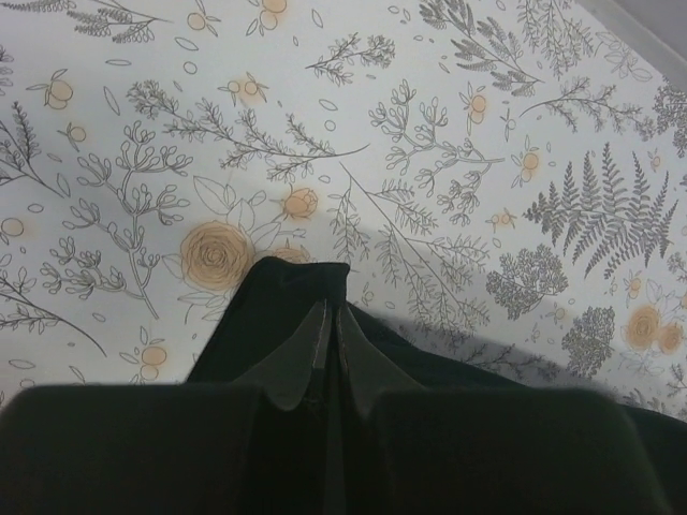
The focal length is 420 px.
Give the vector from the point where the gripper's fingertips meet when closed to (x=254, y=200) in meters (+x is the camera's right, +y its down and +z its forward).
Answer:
(-0.043, -0.052, 0.086)

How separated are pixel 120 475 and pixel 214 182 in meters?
0.212

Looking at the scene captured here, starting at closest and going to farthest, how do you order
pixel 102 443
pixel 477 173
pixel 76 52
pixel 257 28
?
pixel 102 443, pixel 76 52, pixel 257 28, pixel 477 173

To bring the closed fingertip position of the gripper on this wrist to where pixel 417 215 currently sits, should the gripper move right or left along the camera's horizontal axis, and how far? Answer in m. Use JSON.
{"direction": "right", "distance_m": 0.054}

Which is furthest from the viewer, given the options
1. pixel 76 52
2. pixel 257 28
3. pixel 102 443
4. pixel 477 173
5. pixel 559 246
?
pixel 559 246

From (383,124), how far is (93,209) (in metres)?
0.166

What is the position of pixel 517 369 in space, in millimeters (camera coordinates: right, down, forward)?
(140, 83, 320)

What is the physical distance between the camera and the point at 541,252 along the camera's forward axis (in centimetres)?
30.7

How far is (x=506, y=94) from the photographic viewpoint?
27.4 cm

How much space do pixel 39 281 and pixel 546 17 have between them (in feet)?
1.117

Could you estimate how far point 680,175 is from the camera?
339mm

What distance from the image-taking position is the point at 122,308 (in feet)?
0.733

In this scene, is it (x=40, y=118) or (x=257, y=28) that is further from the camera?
(x=257, y=28)

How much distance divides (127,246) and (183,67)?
0.316ft

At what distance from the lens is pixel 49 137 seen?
199 mm

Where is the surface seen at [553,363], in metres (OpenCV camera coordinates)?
(0.173, 0.081, 0.332)

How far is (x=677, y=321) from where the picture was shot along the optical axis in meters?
0.372

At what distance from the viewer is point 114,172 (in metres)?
0.211

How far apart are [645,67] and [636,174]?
0.078m

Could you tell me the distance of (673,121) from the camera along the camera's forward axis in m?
0.326

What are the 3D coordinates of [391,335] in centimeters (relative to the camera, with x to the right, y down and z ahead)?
(3.7, 4.9, 27.9)

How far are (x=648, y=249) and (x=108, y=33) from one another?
407mm

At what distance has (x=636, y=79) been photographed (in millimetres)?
307

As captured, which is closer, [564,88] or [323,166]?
[323,166]

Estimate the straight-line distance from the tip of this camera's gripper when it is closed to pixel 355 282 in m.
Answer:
0.115

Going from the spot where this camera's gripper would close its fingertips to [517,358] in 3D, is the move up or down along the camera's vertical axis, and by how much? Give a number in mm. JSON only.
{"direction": "down", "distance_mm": 56}

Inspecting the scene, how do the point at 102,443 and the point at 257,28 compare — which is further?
the point at 257,28
